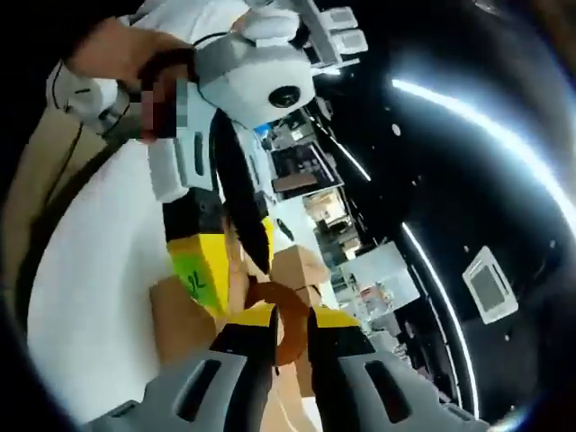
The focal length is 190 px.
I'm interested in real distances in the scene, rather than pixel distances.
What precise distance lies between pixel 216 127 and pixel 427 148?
3.082 metres

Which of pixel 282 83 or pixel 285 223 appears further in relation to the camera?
pixel 285 223

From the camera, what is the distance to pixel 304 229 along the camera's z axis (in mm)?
1054

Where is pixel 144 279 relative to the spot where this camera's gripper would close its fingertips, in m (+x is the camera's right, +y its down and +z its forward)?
(-0.148, 0.002, 0.002)

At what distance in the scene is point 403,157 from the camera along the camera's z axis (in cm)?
292.9

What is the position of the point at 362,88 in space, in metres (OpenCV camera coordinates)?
(1.373, -2.534, 2.926)

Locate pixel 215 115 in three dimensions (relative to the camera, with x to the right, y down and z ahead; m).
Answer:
(-0.050, -0.067, 0.104)

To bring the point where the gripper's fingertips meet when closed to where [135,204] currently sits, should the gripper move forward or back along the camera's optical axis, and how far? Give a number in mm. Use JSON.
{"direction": "forward", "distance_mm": 22}

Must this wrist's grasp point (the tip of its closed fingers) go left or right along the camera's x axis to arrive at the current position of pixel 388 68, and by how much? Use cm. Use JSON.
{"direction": "right", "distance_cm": 143.8}

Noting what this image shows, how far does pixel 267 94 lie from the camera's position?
0.099m

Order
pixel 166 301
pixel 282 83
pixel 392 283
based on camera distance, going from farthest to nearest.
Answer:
pixel 392 283
pixel 166 301
pixel 282 83

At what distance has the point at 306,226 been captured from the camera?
1143 millimetres

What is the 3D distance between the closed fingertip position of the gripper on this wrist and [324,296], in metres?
0.735

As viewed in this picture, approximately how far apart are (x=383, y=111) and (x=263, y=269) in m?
3.674

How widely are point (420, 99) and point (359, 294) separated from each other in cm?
369.5

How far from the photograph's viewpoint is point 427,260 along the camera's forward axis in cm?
317.6

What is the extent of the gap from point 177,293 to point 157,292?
33 millimetres

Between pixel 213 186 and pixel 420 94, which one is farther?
pixel 420 94

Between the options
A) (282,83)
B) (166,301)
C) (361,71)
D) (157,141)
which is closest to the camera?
(157,141)

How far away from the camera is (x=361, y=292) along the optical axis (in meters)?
3.612

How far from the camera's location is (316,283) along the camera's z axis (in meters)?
0.344

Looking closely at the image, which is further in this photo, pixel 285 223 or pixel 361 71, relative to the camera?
pixel 361 71

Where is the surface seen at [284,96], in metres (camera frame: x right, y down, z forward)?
(-0.005, -0.078, 0.105)

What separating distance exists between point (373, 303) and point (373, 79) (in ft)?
14.091

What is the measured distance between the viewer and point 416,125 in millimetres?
2159

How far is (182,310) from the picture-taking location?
0.370 feet

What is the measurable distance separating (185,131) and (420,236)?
432.2cm
